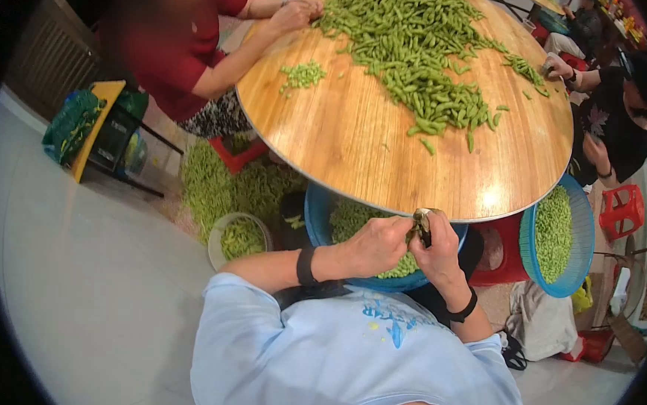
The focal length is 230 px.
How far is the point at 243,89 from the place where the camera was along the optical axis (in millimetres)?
515

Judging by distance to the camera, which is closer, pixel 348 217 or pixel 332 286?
pixel 332 286

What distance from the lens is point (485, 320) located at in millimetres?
287

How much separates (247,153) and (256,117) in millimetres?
820

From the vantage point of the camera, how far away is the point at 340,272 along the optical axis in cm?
30.7

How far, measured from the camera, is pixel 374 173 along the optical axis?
41.6cm

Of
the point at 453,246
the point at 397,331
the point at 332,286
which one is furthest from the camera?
the point at 332,286

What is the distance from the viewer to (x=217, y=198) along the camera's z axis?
126.3 cm

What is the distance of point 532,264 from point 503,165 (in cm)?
33.2

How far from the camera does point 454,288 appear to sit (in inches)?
11.55

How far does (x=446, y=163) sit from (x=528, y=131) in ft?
0.94

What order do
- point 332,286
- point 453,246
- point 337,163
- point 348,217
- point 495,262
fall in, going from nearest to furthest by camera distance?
point 453,246, point 332,286, point 337,163, point 348,217, point 495,262

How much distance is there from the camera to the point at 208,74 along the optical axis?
1.585 ft

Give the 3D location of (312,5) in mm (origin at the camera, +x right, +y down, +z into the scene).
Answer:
(-42, -563, 479)

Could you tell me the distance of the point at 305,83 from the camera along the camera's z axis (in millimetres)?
484

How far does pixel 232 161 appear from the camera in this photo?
122.3 centimetres

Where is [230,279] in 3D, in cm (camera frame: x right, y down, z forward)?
(-13.7, 11.4, 30.4)

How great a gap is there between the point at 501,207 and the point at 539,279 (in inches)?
12.53

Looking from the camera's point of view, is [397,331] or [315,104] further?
[315,104]

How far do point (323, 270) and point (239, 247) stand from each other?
2.472 ft

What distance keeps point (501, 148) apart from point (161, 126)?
2.12 m

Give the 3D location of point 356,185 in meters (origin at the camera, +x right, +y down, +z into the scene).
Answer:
(0.060, -0.031, 0.416)

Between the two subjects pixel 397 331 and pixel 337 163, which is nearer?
pixel 397 331
